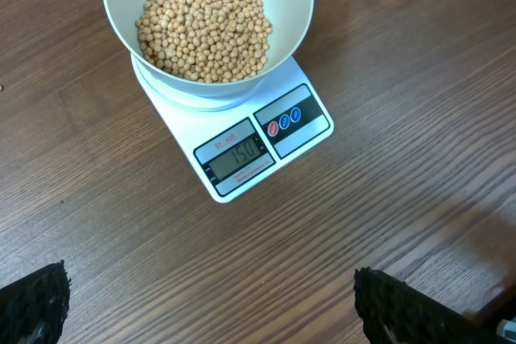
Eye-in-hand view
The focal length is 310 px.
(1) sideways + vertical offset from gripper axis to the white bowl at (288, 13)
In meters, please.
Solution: 0.062 m right / 0.078 m up
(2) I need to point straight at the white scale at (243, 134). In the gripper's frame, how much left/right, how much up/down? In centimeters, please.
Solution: 2.4 cm right / 3.1 cm down
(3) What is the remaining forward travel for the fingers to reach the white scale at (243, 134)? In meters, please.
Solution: 0.229 m
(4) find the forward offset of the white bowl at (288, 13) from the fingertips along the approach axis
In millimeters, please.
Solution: 243 mm
